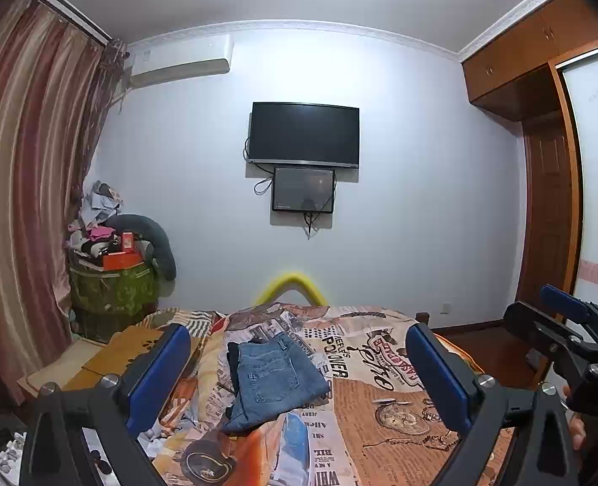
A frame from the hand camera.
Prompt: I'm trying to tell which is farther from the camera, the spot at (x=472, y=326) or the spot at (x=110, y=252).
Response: spot at (x=472, y=326)

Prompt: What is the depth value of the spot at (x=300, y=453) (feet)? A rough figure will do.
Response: 1

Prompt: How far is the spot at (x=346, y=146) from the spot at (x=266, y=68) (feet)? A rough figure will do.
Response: 3

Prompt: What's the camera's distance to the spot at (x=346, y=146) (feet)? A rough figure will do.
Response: 5

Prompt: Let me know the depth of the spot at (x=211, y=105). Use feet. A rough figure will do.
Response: 5

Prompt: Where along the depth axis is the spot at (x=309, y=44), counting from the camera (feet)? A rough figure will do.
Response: 5

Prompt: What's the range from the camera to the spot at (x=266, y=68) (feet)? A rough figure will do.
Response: 5

